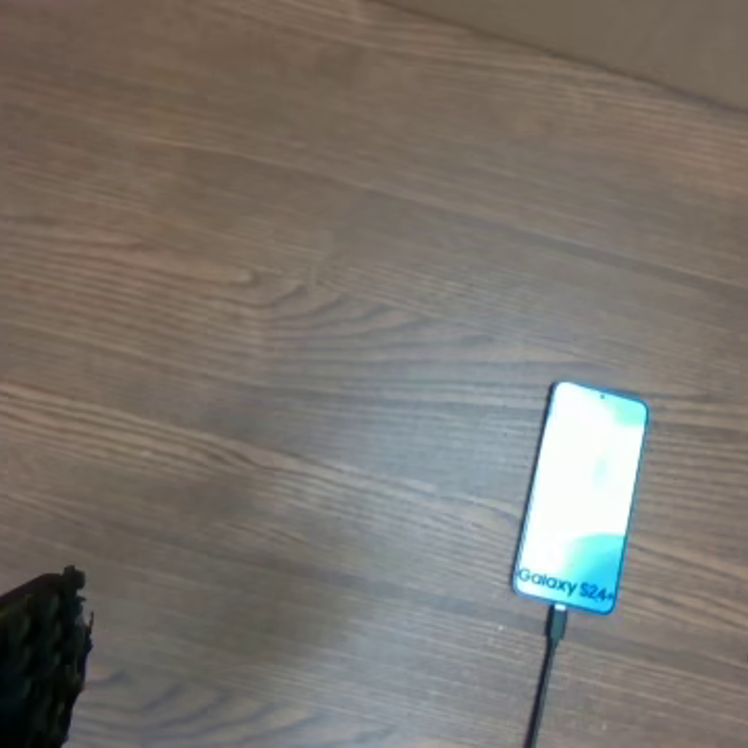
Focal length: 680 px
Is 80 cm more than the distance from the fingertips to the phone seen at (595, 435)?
yes
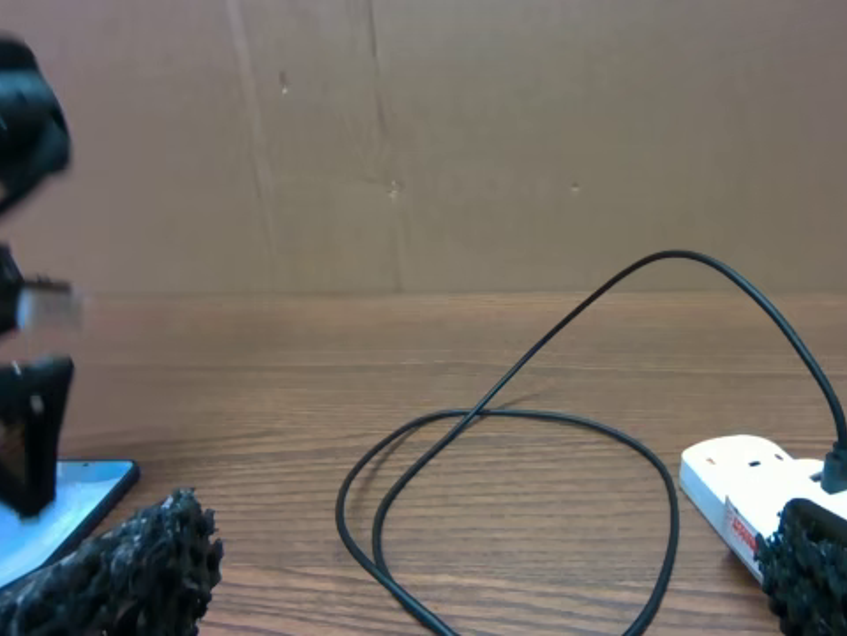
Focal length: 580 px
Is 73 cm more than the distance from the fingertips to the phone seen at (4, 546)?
yes
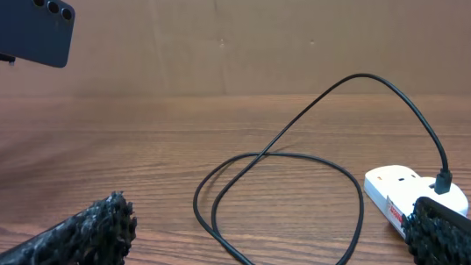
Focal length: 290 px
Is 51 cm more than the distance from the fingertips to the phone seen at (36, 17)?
yes
